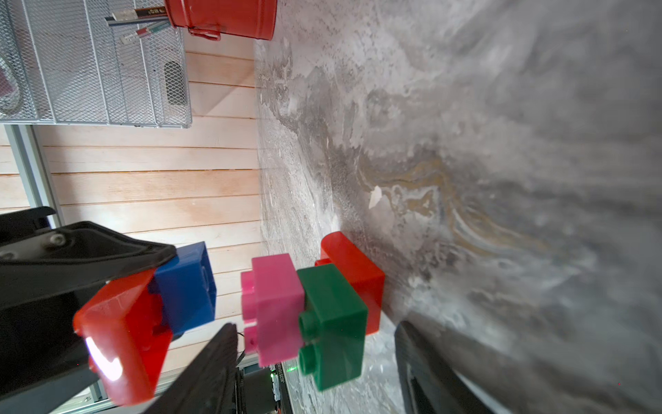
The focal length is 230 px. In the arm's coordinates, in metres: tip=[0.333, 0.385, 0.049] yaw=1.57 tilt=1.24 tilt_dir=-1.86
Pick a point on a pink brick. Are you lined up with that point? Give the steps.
Pink brick: pixel (272, 291)
Going straight down, the gripper lands at: (378, 320)
Gap right in the picture ≈ -0.005 m
Gap up in the picture ≈ 0.020 m
Picture right, in the arm's axes = (cos(yaw), sin(yaw)) = (cos(1.57), sin(1.57)) = (0.001, 1.000)
Picture up, in the arm's axes = (-sin(yaw), cos(yaw)) = (-1.000, 0.001)
Move = gap right × picture right + gap up × picture up = -0.005 × (0.001, 1.000) + 0.020 × (-1.000, 0.001) = (-0.020, -0.005) m
Goal = tip + move = (0.333, 0.385) + (-0.020, -0.005) = (0.313, 0.380) m
Distance to move = √((-0.020)² + (-0.005)²) = 0.021 m
Lined up (within 0.02 m)? 0.021 ≥ 0.02, so no
